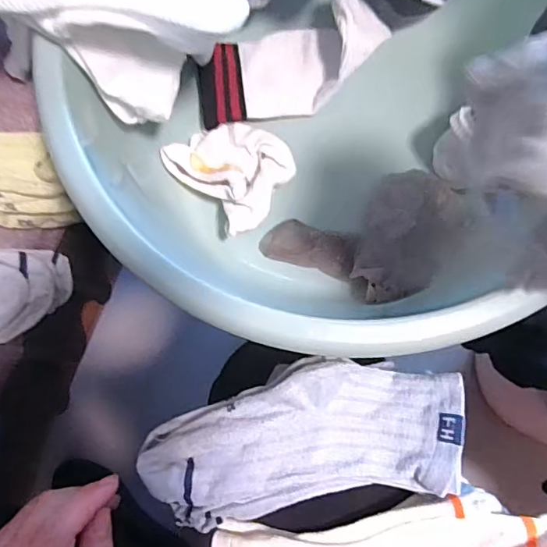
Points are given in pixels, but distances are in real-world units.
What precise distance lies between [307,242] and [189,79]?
18.7cm

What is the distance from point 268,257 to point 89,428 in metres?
0.530

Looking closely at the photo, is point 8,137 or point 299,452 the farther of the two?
point 8,137

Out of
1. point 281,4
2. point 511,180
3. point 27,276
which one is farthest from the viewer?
point 281,4

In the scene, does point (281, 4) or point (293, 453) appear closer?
point (293, 453)

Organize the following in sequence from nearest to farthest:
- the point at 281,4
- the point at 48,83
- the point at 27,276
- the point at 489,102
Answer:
the point at 489,102
the point at 48,83
the point at 27,276
the point at 281,4

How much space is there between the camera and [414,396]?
315 millimetres

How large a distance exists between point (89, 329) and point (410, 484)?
1.928ft

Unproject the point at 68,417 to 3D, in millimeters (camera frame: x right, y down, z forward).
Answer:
(-331, 232, 768)

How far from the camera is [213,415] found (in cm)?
31.9

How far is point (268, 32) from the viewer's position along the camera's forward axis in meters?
0.475

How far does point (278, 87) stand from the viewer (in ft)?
1.497

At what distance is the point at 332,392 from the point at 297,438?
35 millimetres

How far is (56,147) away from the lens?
28.9cm

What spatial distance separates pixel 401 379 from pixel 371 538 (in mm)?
100

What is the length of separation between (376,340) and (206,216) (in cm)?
20.5

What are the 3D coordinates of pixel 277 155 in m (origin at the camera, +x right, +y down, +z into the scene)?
(0.002, -0.098, 0.429)

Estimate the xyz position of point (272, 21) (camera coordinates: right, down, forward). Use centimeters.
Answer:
(-0.2, -23.5, 48.2)

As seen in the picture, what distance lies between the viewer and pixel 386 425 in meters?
0.310

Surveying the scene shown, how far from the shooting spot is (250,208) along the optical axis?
42.1 centimetres

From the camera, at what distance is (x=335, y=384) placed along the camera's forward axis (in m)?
0.303

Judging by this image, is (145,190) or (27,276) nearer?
(27,276)

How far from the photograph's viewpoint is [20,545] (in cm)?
28.0
